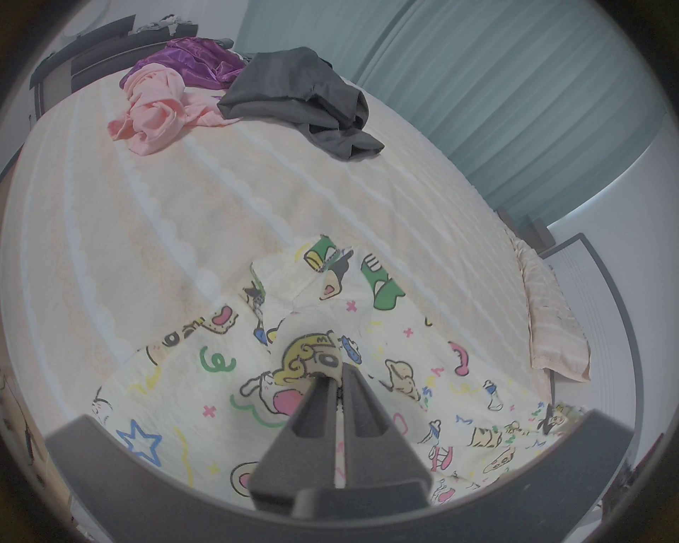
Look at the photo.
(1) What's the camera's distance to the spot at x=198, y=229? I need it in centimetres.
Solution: Close to 12.3 cm.
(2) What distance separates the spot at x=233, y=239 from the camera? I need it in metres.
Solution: I'd estimate 0.134 m.
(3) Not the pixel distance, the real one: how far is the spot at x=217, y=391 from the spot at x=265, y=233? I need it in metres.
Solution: Somewhere around 0.121 m.
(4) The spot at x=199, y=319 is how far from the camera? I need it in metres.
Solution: 0.098 m, roughly.
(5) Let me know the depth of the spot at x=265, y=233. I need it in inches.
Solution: Approximately 5.8 in.
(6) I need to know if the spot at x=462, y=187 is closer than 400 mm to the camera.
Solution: No
